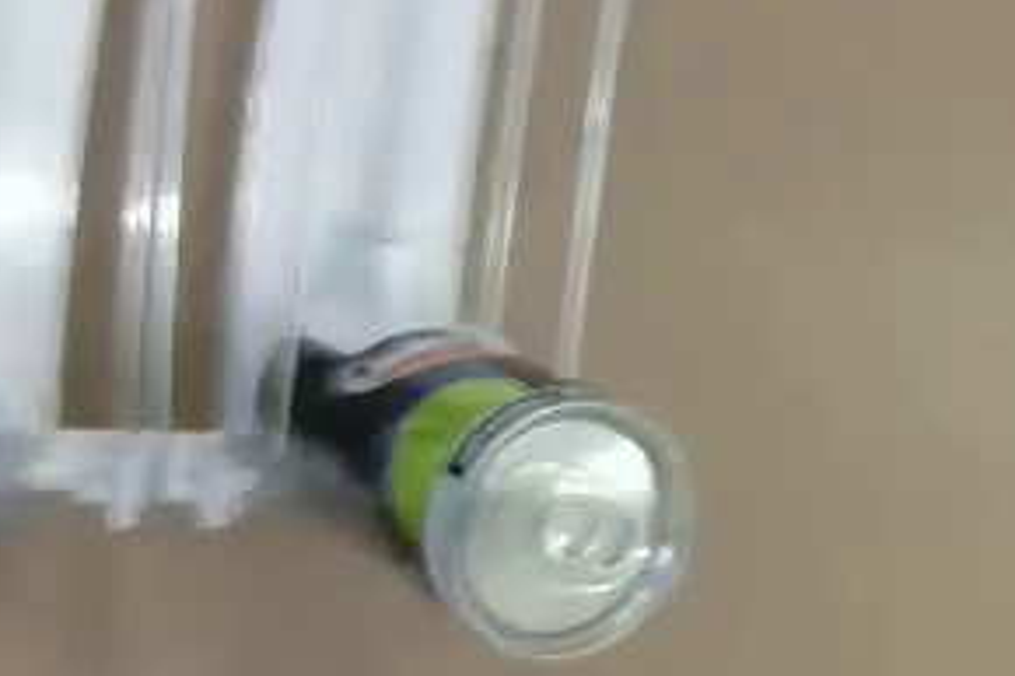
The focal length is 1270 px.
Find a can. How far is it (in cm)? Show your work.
Position in the image: (537, 502)
Edges: (403, 551), (571, 382)
Span in the image = √((571 − 403)² + (551 − 382)²) = 238 px
Actual span ≈ 4.8 cm
Depth = focal length × actual span ÷ span in the image = 1270 × 4.8 ÷ 238 = 25.6 cm
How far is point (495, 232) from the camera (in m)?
0.388
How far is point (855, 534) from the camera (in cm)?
50.0
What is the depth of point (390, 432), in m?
0.266
